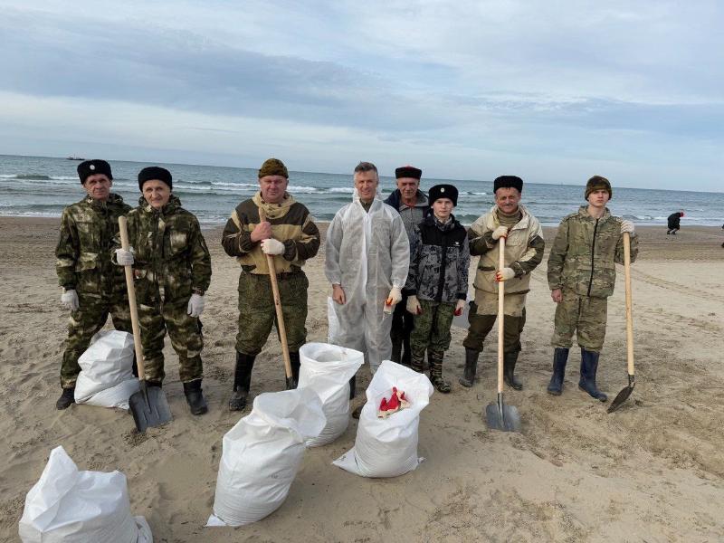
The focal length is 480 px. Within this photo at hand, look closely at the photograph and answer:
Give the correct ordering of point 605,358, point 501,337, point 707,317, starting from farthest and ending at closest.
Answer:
point 707,317, point 605,358, point 501,337

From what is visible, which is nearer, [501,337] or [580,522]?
[580,522]

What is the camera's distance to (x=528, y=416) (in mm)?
4141

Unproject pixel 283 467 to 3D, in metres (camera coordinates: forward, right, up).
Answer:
(2.60, -0.42, -1.06)

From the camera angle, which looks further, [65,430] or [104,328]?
[104,328]

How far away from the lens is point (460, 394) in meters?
4.49

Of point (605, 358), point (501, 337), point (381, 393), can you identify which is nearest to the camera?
point (381, 393)

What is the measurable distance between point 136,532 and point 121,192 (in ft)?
89.5

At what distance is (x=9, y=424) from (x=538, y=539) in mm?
3802

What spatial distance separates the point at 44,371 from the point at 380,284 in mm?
3319

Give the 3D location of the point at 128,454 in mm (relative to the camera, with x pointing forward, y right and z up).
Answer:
(3361, -1630, -1282)

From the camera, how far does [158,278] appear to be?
12.2 ft

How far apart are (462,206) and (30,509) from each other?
30.2 meters

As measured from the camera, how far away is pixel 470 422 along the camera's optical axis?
394 centimetres

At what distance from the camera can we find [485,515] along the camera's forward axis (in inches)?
109

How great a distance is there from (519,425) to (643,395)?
1.60 m

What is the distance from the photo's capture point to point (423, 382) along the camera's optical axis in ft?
10.2

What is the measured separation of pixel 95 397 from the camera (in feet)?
12.7

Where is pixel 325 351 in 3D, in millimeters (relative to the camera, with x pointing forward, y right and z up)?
(3609, -275, -602)

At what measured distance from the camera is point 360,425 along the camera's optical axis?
3.06m

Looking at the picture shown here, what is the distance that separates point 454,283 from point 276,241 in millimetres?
1632

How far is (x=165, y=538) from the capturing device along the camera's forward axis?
258cm

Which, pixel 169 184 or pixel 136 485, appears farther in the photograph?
pixel 169 184
